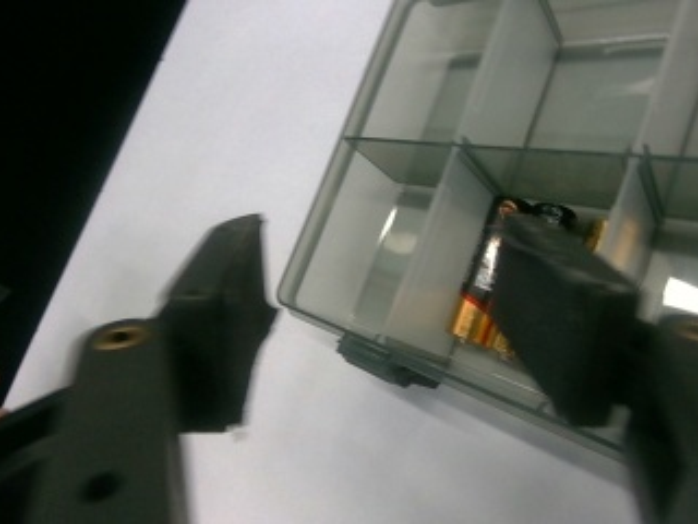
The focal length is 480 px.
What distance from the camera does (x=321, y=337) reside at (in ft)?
0.665

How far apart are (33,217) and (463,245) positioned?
38.3 centimetres

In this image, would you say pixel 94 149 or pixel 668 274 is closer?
pixel 668 274

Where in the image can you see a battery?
[485, 289]

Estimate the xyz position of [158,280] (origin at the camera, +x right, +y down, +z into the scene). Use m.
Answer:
(-0.122, 0.012, 0.302)

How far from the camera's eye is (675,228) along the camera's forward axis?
13.5 centimetres

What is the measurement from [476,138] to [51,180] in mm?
382

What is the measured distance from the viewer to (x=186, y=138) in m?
0.341

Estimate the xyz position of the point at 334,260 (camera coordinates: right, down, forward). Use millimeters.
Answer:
(-5, 0, 178)

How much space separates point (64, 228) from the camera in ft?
1.331

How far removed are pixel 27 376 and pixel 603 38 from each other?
0.441 m

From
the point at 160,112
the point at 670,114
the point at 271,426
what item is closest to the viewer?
the point at 670,114

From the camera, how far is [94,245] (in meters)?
0.380

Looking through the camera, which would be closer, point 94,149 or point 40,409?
point 40,409

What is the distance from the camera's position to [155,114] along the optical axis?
38.8 centimetres

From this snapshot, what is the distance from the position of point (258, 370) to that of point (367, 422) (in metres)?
0.066

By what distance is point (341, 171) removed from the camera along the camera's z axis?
6.80 inches

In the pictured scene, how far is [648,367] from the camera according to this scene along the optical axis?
2.64 inches
